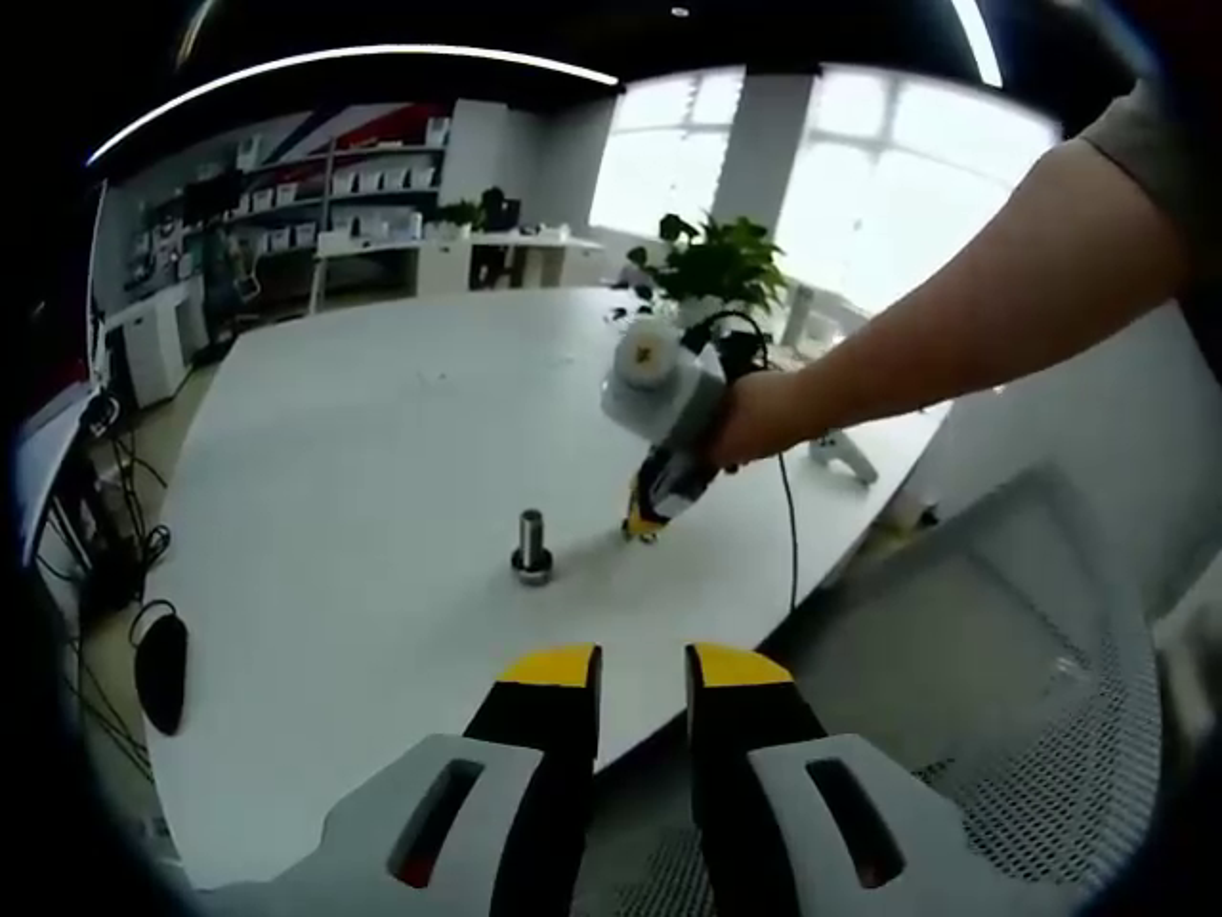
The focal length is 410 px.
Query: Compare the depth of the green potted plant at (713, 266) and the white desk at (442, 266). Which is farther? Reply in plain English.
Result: Of the green potted plant at (713, 266) and the white desk at (442, 266), the camera is farther from the white desk.
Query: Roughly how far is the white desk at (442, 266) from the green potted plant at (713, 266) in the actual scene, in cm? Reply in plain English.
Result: In the real scene, the white desk at (442, 266) and the green potted plant at (713, 266) are separated by 247.7 cm, point to point.
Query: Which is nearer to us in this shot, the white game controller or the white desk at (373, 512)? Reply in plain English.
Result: Weighing the white game controller against the white desk at (373, 512) for camera distance, the nearer is the white desk.
